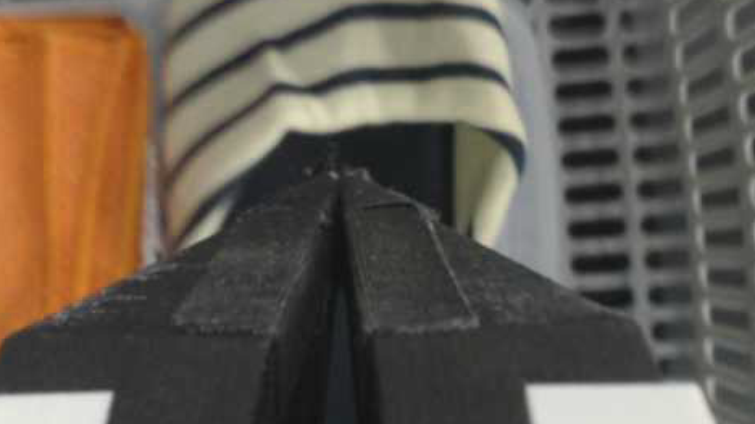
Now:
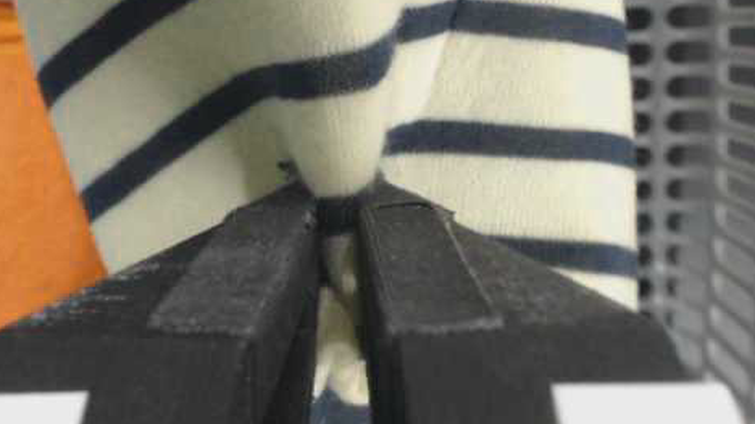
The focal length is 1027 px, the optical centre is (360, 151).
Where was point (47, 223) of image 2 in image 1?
out of view
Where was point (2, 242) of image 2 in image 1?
out of view
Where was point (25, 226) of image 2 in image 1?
out of view
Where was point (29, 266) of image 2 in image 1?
out of view
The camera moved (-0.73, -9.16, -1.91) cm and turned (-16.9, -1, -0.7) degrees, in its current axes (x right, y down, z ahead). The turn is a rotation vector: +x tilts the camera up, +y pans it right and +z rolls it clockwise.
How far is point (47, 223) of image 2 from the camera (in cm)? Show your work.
Match in image 1: out of view, so can't triangulate
Depth ≈ 32.4 cm
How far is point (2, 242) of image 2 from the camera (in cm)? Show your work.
Match in image 1: out of view, so can't triangulate
Depth ≈ 32.4 cm
